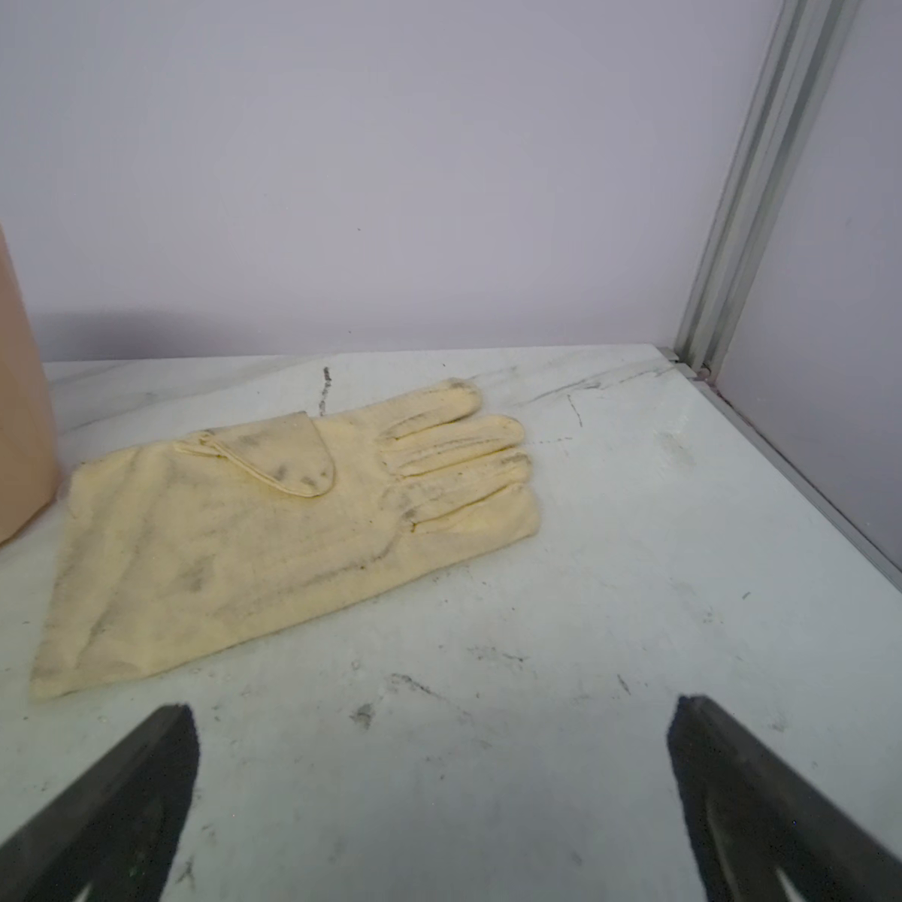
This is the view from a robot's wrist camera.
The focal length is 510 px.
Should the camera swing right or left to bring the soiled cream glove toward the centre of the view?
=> left
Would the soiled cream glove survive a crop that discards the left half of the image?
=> no
